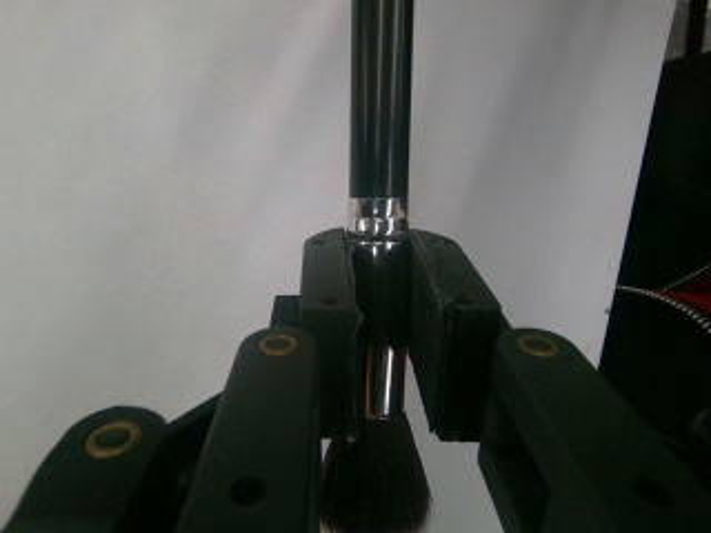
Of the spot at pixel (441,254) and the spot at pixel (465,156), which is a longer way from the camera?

The spot at pixel (465,156)

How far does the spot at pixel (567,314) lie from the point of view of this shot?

Approx. 216mm

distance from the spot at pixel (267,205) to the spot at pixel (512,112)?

Approx. 123mm

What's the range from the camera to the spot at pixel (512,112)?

Approx. 228mm

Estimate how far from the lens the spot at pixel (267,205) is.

Approx. 196mm

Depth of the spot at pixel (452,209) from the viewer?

Approx. 213mm

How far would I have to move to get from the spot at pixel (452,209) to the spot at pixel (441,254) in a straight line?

Approx. 130mm

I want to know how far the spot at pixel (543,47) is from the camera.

Approx. 238mm

